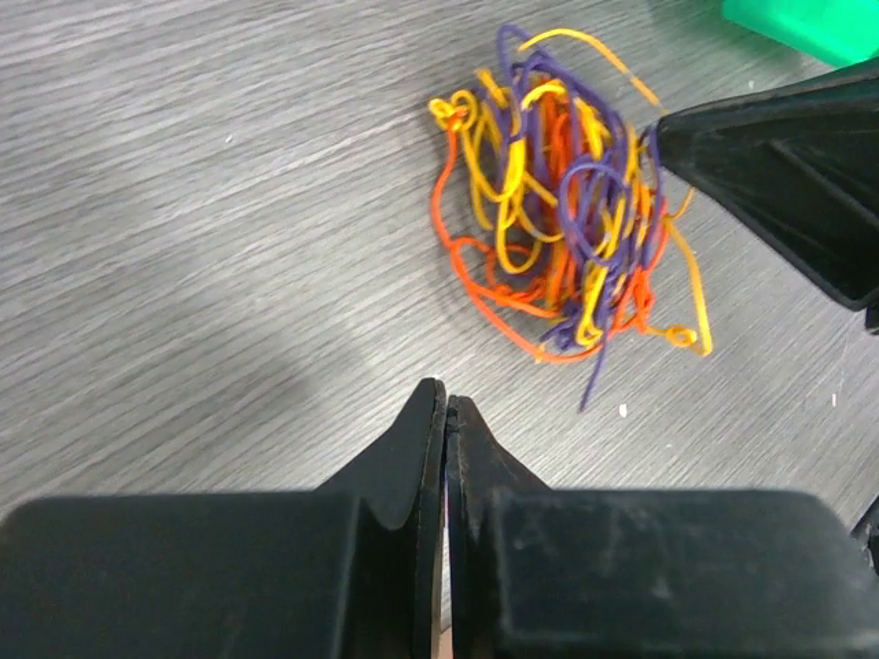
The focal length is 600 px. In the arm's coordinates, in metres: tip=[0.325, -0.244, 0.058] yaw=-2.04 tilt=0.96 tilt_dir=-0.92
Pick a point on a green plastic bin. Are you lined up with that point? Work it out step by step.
Green plastic bin: pixel (848, 30)
Where the gripper would land if it went straight down: (367, 383)
Gap right in the image ~ 0.211 m
Gap up in the image ~ 0.147 m
Image right, in the arm's axes = (cos(yaw), sin(yaw)) = (cos(-2.04), sin(-2.04)) = (-0.452, -0.892)
Image up, in the arm's axes = (-sin(yaw), cos(yaw)) = (0.892, -0.452)
Move = gap right * image right + gap up * image up = 0.211 * (-0.452, -0.892) + 0.147 * (0.892, -0.452) = (0.036, -0.255) m
New position = tip + move = (0.325, -0.244) + (0.036, -0.255) = (0.361, -0.499) m
Length of the move = sqrt(0.036**2 + (-0.255)**2) = 0.258 m
Lined up (within 0.02 m)? 0.258 >= 0.02, so no
